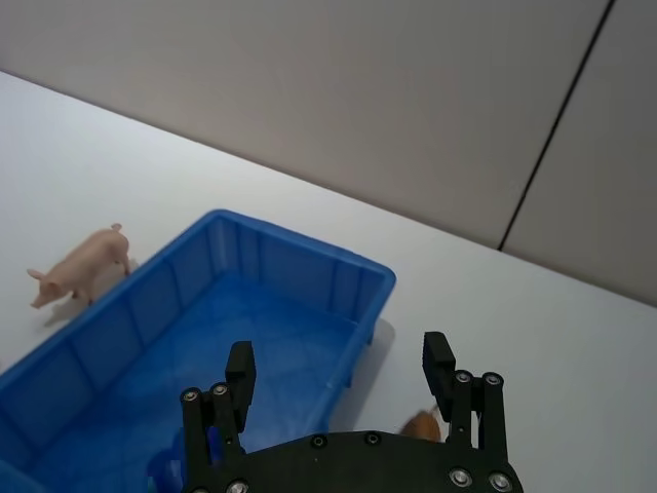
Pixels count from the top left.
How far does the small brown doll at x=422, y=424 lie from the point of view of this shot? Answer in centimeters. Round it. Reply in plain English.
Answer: The small brown doll at x=422, y=424 has a depth from the camera of 25 cm.
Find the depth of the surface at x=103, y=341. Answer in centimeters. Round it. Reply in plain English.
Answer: The depth of the surface at x=103, y=341 is 28 cm.
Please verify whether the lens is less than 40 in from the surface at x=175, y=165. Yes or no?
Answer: yes
